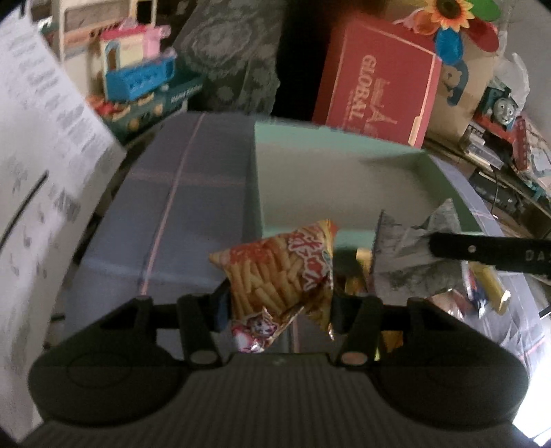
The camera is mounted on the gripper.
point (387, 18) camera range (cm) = 53
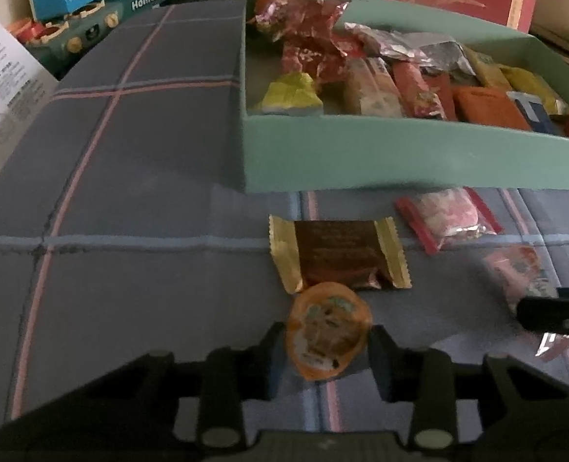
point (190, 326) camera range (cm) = 17
